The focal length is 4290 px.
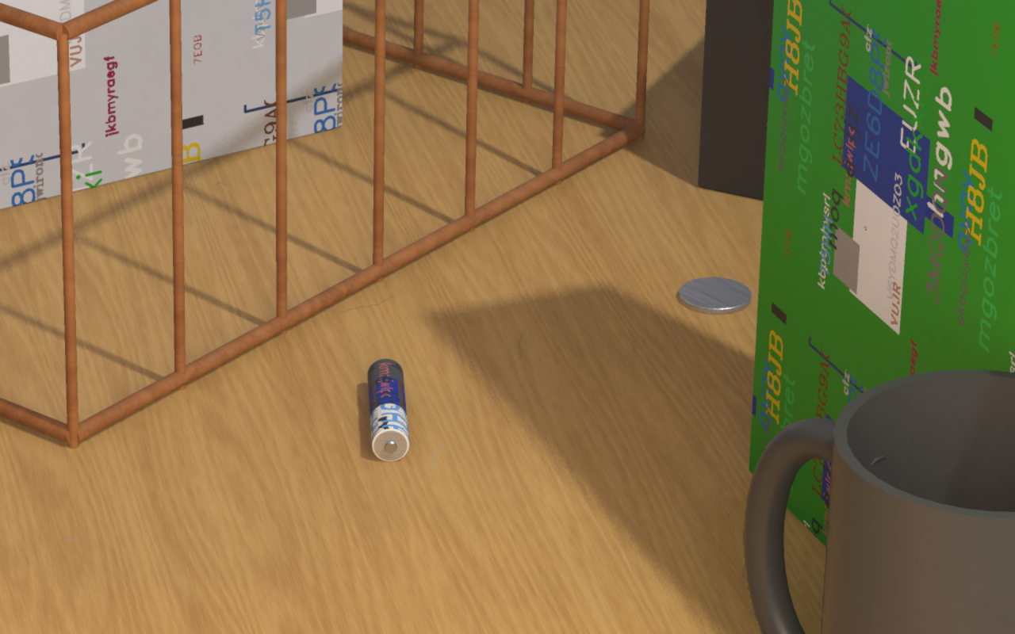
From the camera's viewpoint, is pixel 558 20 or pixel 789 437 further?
pixel 558 20

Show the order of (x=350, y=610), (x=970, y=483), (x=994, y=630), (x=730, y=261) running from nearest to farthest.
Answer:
1. (x=994, y=630)
2. (x=970, y=483)
3. (x=350, y=610)
4. (x=730, y=261)

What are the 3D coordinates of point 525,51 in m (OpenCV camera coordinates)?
(0.006, -0.088, 1.427)

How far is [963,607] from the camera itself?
38.16 inches

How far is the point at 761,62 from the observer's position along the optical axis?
134.9 centimetres

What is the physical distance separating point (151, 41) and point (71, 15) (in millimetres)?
32

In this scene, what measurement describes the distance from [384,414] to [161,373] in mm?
79

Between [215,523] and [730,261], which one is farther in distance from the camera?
[730,261]

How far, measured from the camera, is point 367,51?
1.473 meters

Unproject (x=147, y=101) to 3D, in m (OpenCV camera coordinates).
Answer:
(-0.115, -0.069, 1.366)

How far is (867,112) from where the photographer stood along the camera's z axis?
1103 millimetres

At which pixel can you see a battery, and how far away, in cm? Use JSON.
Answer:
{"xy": [388, 410], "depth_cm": 121.4}

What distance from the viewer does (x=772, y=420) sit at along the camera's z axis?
3.894 ft

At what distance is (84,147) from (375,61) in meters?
0.126

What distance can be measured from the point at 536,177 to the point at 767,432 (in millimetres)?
204

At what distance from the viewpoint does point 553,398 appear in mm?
1245

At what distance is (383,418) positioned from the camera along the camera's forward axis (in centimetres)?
121.0

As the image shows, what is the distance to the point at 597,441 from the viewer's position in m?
1.222
